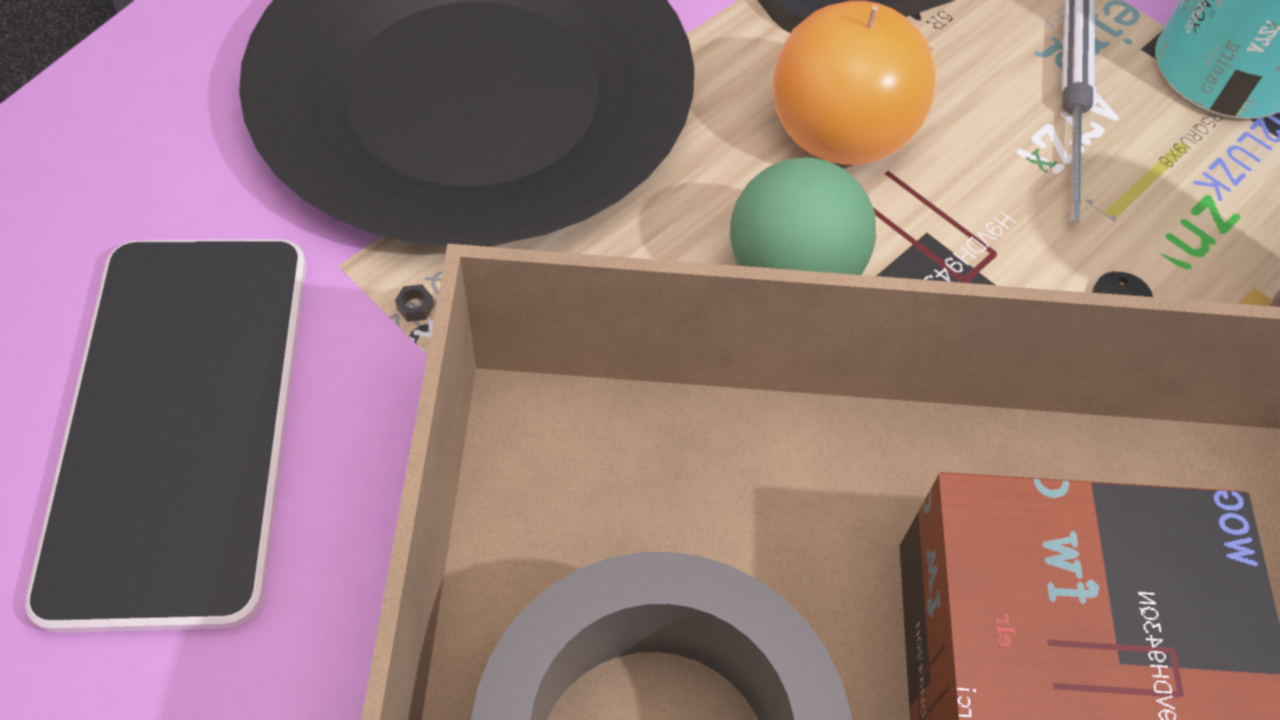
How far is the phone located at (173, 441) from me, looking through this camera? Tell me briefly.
About 41.8 cm.
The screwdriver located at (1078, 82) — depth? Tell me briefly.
Depth: 52.5 cm.
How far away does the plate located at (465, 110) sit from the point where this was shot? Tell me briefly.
Maybe 51.2 cm.
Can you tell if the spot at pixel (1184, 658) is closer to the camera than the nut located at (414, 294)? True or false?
true
